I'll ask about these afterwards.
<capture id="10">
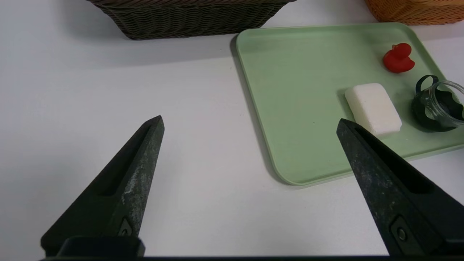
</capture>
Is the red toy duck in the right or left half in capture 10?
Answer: right
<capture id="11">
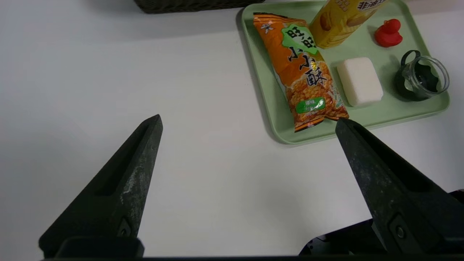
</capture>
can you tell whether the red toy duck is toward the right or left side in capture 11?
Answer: right
